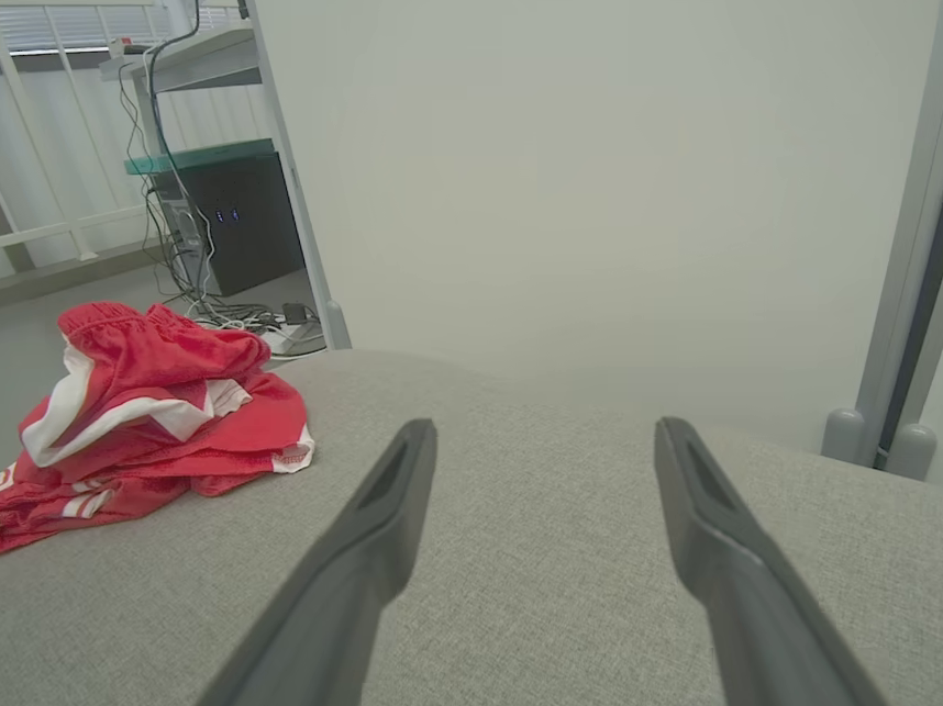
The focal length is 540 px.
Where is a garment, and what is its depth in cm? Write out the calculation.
Location: (164, 421)
Edges: (77, 308), (134, 517)
Span in the image = sqrt((134 - 77)^2 + (517 - 308)^2) = 217 px
Actual span ≈ 13.9 cm
Depth = focal length * actual span / span in the image = 540 * 13.9 / 217 = 34.6 cm
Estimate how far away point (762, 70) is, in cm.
54.2
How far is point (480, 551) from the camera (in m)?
0.294
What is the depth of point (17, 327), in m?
1.965
